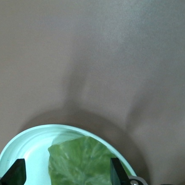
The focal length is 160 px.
1. Find: distance between gripper tips and the plate seen at 23,146. Round it. Use a full sentence.
The gap from the gripper tips to the plate seen at 23,146 is around 8 centimeters.
